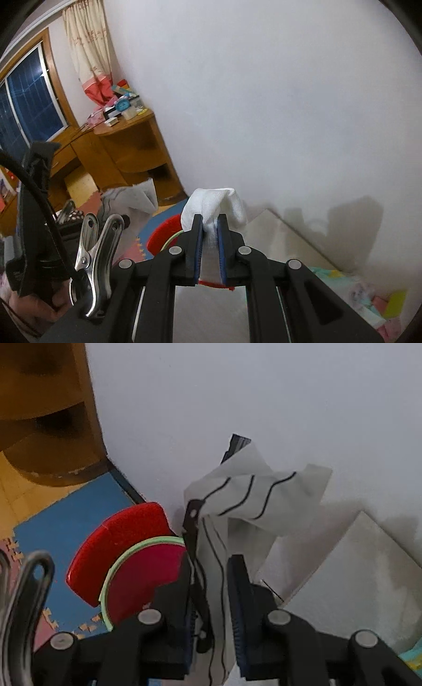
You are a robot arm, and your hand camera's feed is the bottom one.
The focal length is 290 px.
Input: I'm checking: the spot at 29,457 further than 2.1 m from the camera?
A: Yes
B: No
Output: B
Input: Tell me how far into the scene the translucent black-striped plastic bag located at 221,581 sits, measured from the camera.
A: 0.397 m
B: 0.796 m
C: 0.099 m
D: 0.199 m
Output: C
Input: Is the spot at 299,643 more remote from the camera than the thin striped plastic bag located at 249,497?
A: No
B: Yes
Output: A
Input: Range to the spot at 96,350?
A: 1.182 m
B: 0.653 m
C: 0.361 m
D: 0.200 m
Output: B
